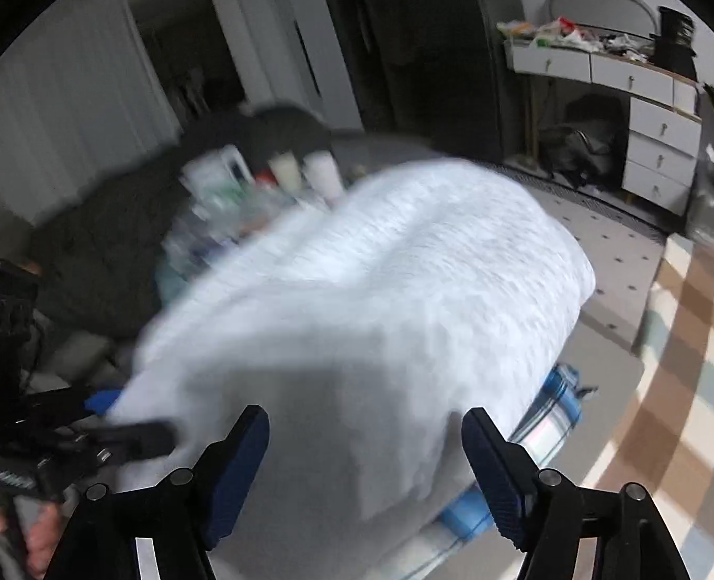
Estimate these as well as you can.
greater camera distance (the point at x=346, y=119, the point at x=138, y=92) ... point at x=346, y=119
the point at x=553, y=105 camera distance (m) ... 1.13
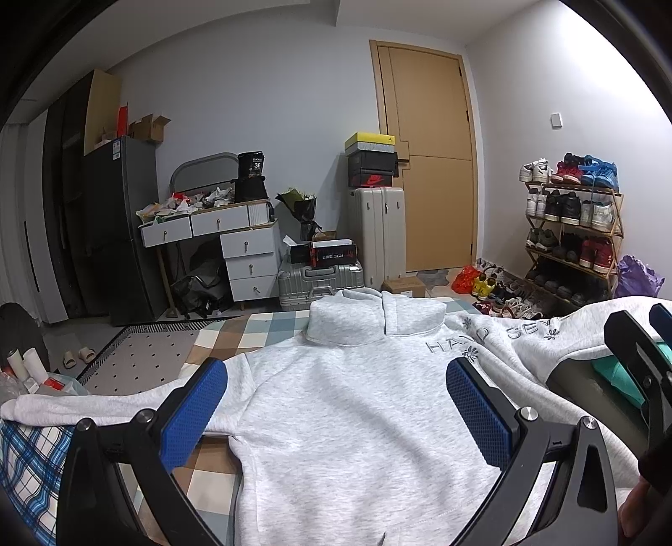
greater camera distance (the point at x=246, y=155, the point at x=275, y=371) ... point at x=246, y=155
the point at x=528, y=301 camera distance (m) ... 1.30
